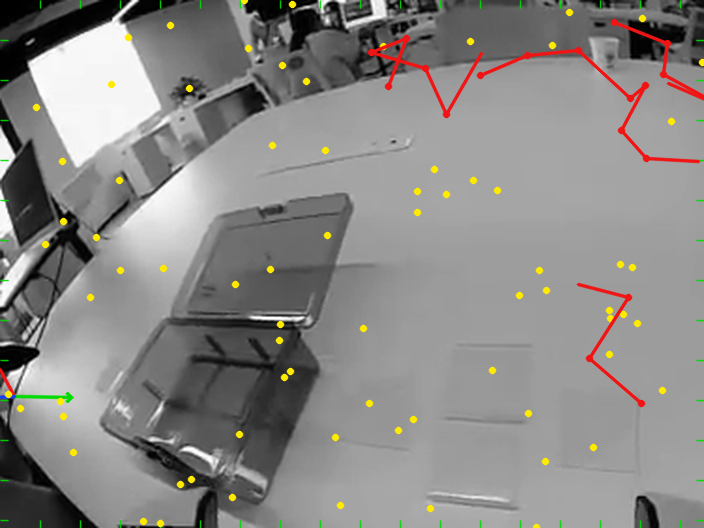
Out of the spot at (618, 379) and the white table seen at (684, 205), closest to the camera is the spot at (618, 379).
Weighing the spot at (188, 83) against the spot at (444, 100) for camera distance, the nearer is the spot at (444, 100).
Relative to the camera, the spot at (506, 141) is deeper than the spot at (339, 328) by 177mm.
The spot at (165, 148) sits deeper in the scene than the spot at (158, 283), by 3600mm.
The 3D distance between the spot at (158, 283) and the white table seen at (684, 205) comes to 649mm.
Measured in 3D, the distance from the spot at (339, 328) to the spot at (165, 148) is 4620mm.
